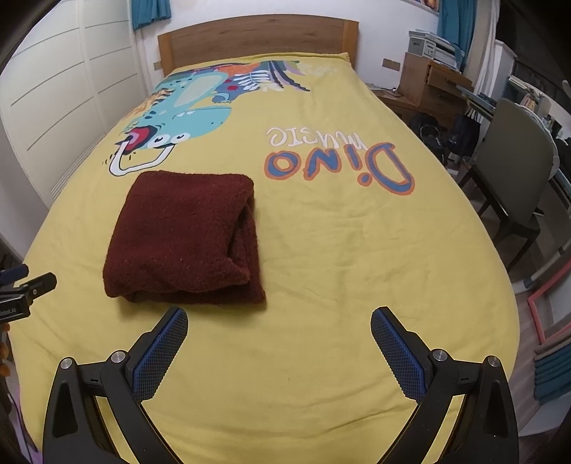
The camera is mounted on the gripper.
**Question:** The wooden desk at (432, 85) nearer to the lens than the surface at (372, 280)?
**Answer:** no

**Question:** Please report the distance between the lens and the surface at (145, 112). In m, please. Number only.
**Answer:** 0.770

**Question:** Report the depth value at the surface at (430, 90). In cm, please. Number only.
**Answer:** 105.0

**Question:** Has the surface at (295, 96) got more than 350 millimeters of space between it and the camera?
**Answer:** yes

